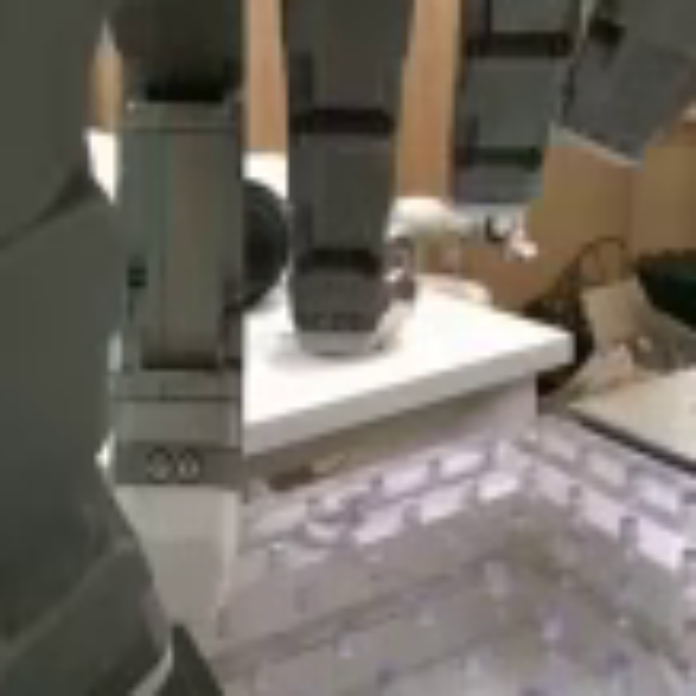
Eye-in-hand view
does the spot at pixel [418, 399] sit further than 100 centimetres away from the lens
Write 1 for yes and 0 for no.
0
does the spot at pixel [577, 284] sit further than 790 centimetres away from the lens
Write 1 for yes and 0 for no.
0
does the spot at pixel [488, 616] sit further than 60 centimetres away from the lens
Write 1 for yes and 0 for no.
0
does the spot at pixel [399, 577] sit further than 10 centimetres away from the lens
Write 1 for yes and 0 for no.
1
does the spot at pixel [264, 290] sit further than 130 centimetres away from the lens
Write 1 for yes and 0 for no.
0
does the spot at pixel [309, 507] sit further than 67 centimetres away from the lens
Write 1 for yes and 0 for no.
0
